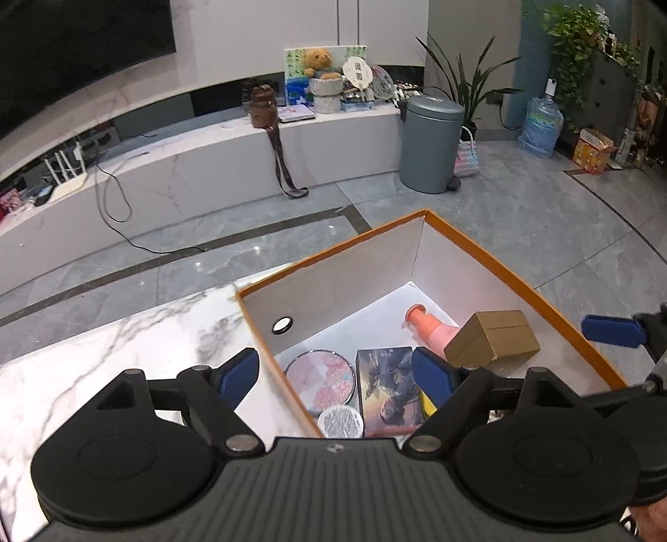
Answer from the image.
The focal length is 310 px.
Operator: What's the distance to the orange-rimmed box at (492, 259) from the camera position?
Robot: 27.0 cm
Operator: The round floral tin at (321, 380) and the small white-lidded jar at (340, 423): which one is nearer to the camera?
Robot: the small white-lidded jar
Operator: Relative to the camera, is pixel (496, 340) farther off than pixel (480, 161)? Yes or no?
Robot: no
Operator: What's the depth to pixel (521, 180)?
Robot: 144.9 cm
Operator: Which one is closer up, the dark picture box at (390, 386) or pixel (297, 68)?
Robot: the dark picture box at (390, 386)
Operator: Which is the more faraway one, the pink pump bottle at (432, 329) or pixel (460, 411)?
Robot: the pink pump bottle at (432, 329)
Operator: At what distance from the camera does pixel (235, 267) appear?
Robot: 100.8 cm
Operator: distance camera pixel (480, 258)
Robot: 28.4 cm
